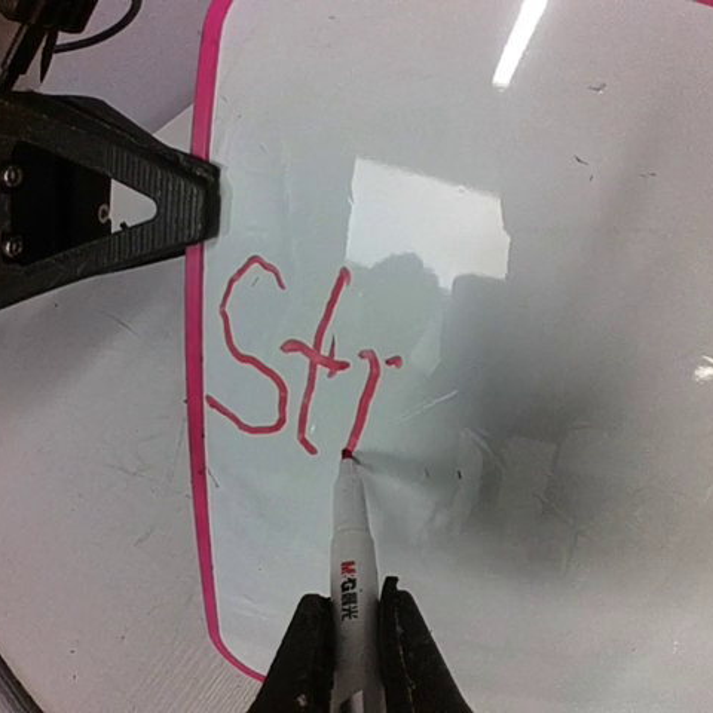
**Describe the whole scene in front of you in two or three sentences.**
A white marker held in black gripper fingers is writing in red on a glossy whiteboard with a pink edge, and the letters so far look like "Str". Another black gripper-like part rests at the board's left edge. Bright reflections and shadows show on the board, which lies on a pale surface.

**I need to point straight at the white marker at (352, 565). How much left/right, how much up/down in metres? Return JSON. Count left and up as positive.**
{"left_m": 0.002, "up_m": 0.010}

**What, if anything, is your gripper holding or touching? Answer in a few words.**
A white marker

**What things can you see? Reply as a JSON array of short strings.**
["whiteboard with pink edge", "white marker", "red handwriting", "black gripper fingers", "black gripper-like part at the left", "black cable", "pale surface"]

